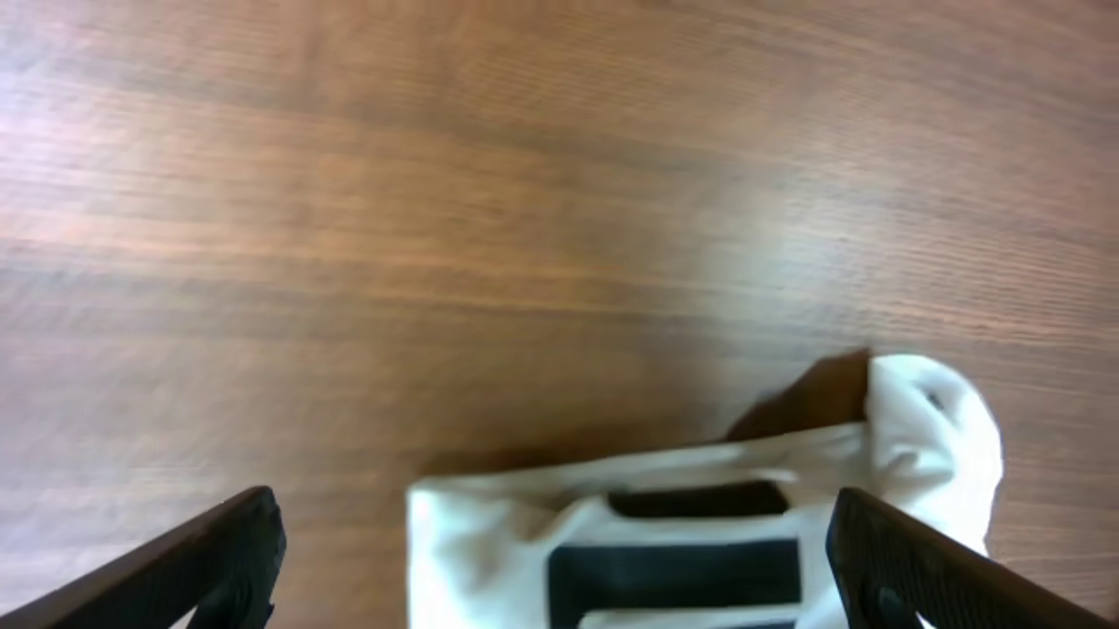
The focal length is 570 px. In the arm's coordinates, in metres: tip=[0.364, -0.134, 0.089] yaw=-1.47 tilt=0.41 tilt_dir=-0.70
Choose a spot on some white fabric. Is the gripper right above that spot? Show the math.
White fabric: pixel (492, 523)
Where the gripper would land: (467, 365)
Error right in the picture: about 0.006 m
Error up in the picture: about -0.051 m
Picture right, in the arm's axes = (cos(yaw), sin(yaw)) = (cos(-1.47), sin(-1.47)) = (0.101, -0.995)
Picture up, in the arm's axes = (-sin(yaw), cos(yaw)) = (0.995, 0.101)
Move = error right * picture right + error up * picture up = 0.006 * (0.101, -0.995) + (-0.051) * (0.995, 0.101) = (-0.050, -0.011) m
New position = tip + move = (0.364, -0.134) + (-0.050, -0.011) = (0.314, -0.145) m
Length of the move = sqrt((-0.050)^2 + (-0.011)^2) = 0.051 m
Lined up (within 0.02 m)? 0.051 >= 0.02, so no
